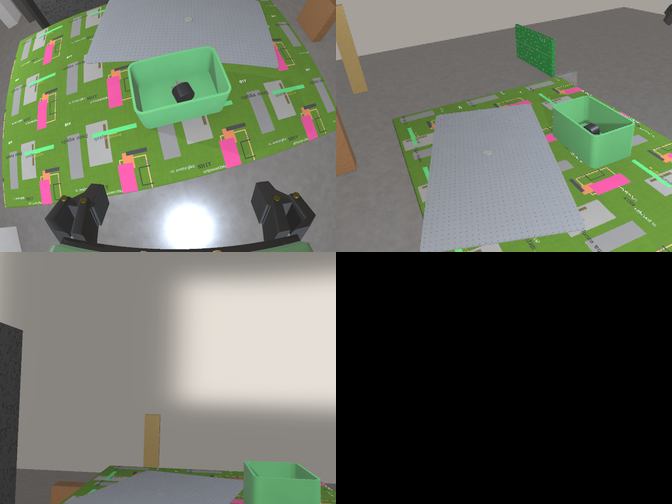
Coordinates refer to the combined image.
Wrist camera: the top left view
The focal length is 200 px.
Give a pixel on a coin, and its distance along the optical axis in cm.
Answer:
(188, 18), 52.2 cm

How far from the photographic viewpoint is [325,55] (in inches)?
56.79

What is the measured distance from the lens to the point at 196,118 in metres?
0.428

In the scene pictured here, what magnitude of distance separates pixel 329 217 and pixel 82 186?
5.373ft

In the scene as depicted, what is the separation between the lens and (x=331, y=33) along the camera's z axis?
1534 mm

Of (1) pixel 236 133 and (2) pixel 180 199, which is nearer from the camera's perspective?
(1) pixel 236 133

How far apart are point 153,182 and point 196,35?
40.0cm

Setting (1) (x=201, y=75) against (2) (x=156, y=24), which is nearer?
(1) (x=201, y=75)

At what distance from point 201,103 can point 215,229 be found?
1047 mm

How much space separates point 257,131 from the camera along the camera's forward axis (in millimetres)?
407

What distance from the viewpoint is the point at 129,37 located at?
519 mm

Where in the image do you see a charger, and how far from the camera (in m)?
[182, 92], 0.398 m

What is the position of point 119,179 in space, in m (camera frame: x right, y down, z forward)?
(-0.104, 0.114, 0.400)

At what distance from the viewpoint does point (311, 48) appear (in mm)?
1470

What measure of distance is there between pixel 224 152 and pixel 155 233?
98.1 cm

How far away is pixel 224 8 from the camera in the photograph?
21.01 inches

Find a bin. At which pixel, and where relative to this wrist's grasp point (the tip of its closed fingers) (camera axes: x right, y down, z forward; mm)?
(164, 76), offset (-16, -165, 326)

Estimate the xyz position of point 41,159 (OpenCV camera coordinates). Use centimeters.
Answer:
(-32.6, 8.4, 42.8)

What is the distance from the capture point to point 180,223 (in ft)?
3.722

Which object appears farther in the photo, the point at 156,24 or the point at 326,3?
the point at 326,3
